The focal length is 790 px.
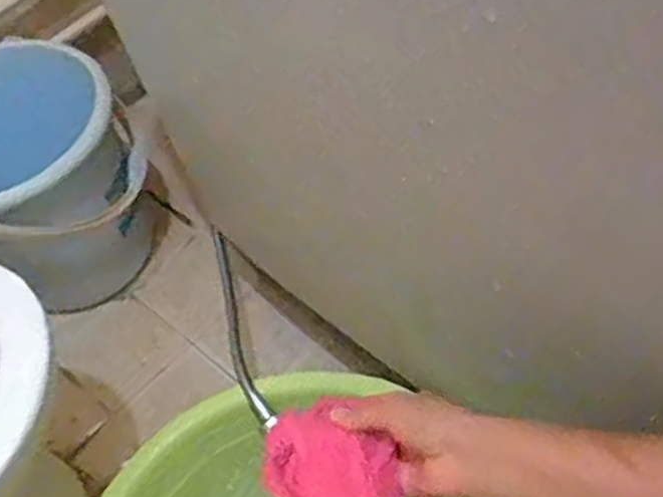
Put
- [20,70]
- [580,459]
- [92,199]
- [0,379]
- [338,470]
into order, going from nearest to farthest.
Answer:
1. [580,459]
2. [338,470]
3. [0,379]
4. [92,199]
5. [20,70]

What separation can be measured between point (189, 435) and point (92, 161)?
0.444 metres

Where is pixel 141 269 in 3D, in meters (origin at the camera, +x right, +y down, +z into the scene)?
(-0.301, 0.035, 1.271)

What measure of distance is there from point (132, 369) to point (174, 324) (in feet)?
0.303

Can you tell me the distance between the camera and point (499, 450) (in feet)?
1.602

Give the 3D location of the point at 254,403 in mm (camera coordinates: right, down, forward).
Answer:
(-86, 173, 877)

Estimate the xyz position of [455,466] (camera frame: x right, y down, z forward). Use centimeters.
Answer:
(8.0, 14.1, 49.9)

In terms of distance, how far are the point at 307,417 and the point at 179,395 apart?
0.593 m

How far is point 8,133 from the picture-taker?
1306 millimetres

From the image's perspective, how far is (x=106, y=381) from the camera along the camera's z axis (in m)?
1.160

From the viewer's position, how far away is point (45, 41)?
1.249 meters

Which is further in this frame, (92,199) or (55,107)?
(55,107)

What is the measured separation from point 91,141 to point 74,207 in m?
0.097

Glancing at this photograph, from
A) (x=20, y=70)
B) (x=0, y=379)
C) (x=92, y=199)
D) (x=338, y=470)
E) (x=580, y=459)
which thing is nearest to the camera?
(x=580, y=459)

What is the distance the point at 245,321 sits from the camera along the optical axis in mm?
1197

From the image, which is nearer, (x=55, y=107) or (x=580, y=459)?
(x=580, y=459)

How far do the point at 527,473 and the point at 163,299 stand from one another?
0.860 meters

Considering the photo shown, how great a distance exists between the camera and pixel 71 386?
115.1 cm

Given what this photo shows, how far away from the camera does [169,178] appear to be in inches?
54.21

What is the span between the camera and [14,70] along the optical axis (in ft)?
4.198

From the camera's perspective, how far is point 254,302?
120.0 cm

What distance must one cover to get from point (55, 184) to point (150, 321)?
0.247 metres

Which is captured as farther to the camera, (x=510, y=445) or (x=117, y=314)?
(x=117, y=314)
